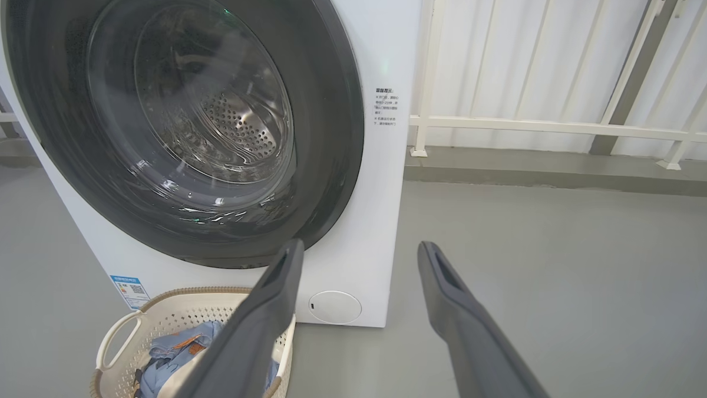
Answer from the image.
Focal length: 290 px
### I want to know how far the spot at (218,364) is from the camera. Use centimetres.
5.7 centimetres

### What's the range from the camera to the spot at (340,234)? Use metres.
0.490 metres

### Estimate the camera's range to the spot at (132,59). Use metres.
0.399 metres

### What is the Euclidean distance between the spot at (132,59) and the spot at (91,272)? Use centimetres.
69.0 centimetres

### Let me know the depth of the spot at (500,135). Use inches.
54.7 inches

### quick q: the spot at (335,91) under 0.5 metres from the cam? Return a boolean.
True

